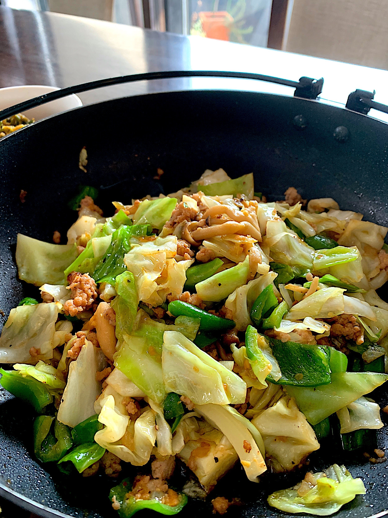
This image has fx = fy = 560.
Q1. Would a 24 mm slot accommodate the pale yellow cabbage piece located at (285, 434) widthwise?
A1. nope

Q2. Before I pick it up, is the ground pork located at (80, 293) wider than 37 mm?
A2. nope

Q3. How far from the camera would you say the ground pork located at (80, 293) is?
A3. 368 mm

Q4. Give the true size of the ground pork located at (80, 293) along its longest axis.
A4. 29 mm

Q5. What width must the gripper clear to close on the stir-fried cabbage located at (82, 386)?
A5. 20 mm

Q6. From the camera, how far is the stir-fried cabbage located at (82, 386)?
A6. 335 mm

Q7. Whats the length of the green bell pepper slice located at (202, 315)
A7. 41 mm

